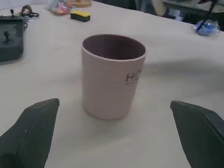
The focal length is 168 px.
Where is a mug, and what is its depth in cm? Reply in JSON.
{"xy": [113, 76], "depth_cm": 18.3}
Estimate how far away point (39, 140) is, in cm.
7.1
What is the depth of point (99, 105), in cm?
21.5
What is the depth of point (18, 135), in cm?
6.1
